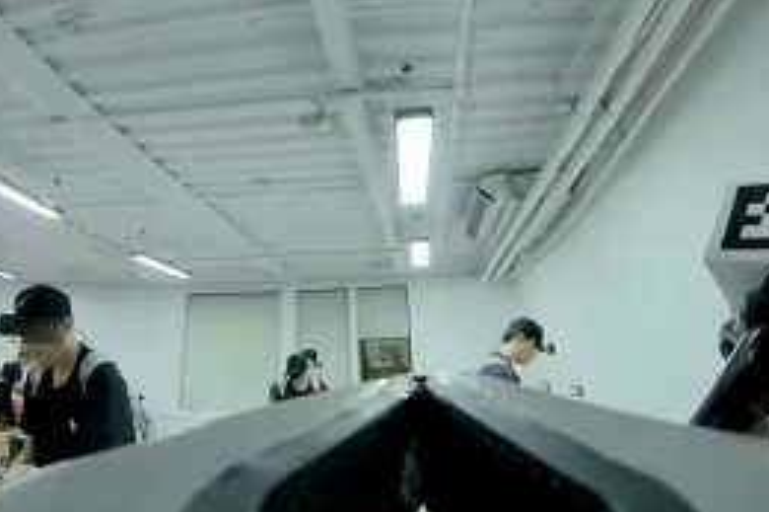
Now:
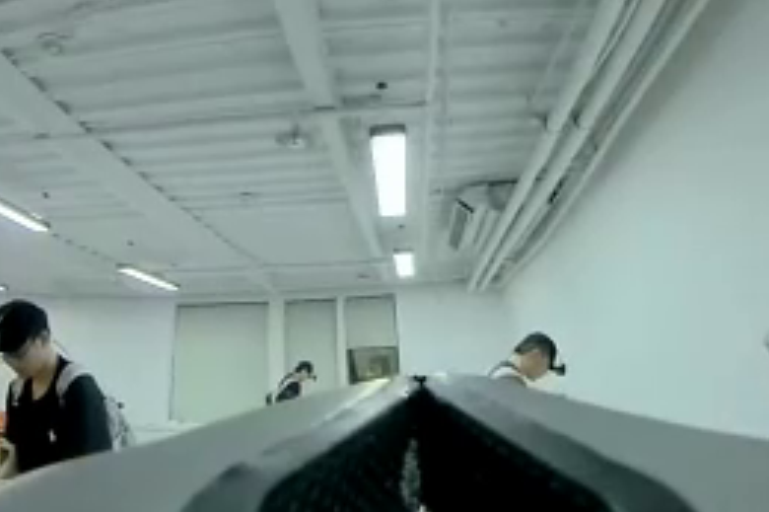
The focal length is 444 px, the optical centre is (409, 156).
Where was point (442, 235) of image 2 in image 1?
[459, 224]
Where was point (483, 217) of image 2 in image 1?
[502, 206]
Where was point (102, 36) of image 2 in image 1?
[120, 15]
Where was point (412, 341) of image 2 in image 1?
[424, 333]
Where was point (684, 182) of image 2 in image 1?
[716, 169]
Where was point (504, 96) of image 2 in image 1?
[532, 80]
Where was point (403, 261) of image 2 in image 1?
[419, 251]
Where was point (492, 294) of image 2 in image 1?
[505, 285]
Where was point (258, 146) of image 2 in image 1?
[279, 130]
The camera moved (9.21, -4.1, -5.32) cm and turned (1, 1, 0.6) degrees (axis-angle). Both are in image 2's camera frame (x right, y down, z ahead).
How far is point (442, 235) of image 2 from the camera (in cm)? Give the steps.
Same point in image 1: (459, 224)
Lens distortion: small
Without the rotation = (459, 224) rotated by (-1, -1, -0.6) degrees = (452, 231)
Shift in x = 452 - 442 = 10 px
Pixels from centre = 452 - 409 = 43 px
Depth = (focal length * move right - pixels from centre * move ahead) / shift = (444 * 9.21 - 43 * (-5.32)) / 10 = (4089.24 - (-228.76)) / 10 = 4318 / 10 = 431.8 cm
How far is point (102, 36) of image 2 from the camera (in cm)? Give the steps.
Same point in image 1: (120, 15)
Lens distortion: too large to triangulate
Depth by eye ~ 187.4 cm
